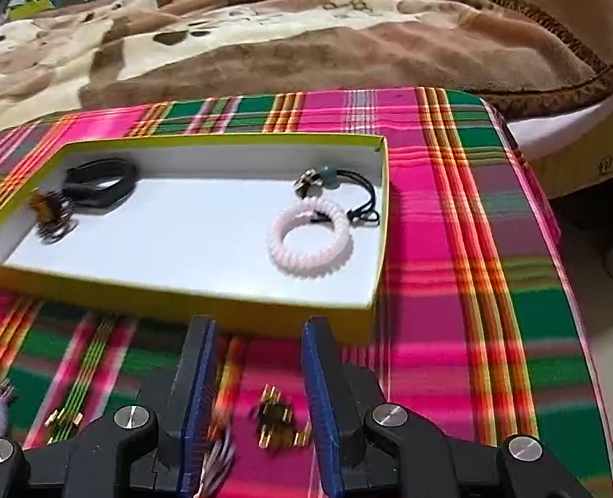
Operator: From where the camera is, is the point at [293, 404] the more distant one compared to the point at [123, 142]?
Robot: No
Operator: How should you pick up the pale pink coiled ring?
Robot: Pinch one side of the ring gently and lift straight up, taking care not to snag the black cord beside it.
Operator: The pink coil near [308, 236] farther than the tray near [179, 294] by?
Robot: Roughly 6.8 centimetres
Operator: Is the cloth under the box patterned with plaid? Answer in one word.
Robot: Yes
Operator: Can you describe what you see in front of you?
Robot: A shallow white-lined box with a yellowish rim sits on a colourful plaid cloth, holding a few small accessories such as a pale pink coil and some black bands. More small items, some of them gold-coloured, lie on the cloth near my gripper. Behind the table is a brown and cream patterned blanket.
